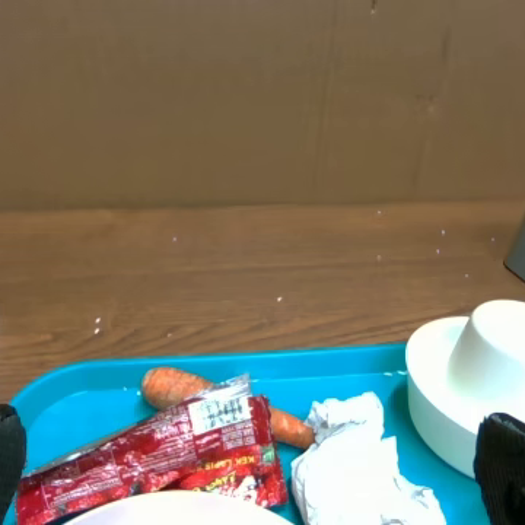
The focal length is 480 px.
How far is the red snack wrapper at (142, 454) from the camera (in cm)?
25.2
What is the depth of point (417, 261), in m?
0.519
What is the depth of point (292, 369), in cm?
35.2
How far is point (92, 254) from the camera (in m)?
0.508
